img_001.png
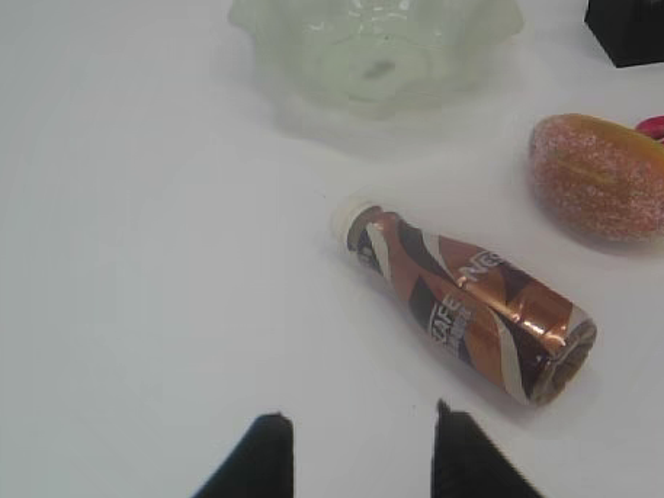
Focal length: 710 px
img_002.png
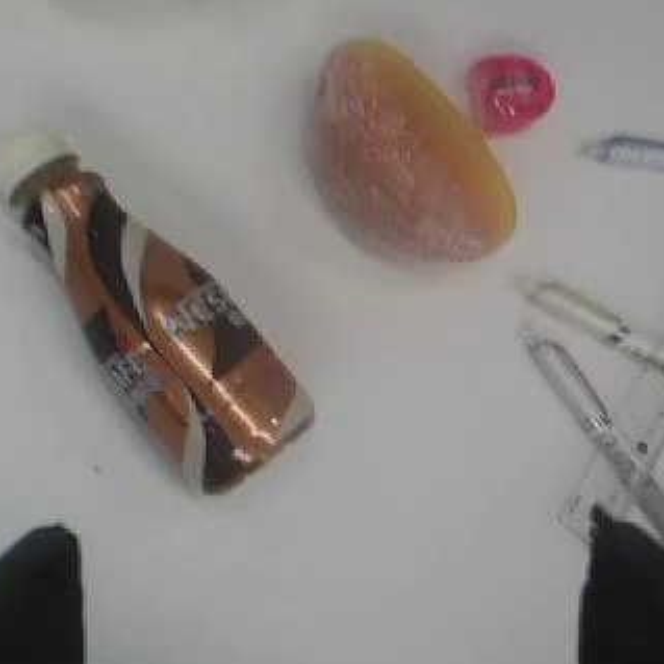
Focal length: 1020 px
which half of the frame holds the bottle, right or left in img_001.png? right
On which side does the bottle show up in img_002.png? left
